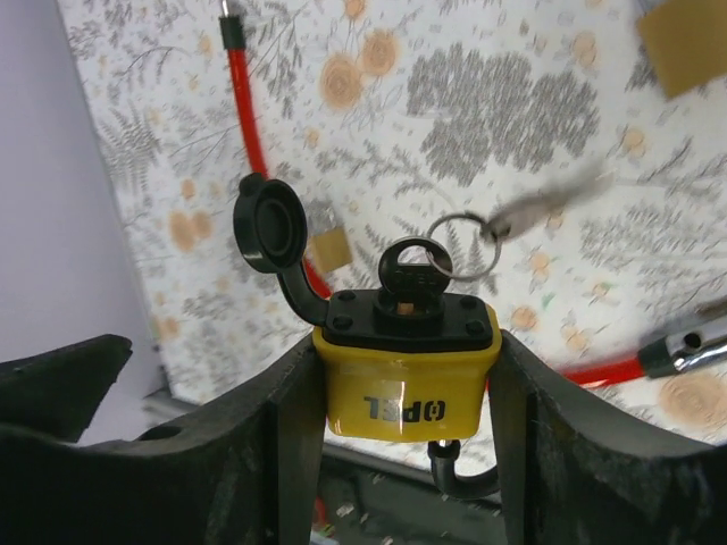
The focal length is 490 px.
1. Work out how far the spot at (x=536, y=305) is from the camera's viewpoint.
Approximately 32.8 cm
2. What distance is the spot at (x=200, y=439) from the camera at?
Approximately 6.9 cm
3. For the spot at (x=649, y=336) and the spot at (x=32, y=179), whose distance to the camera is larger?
The spot at (x=32, y=179)
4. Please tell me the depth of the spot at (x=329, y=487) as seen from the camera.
Approximately 52.1 cm
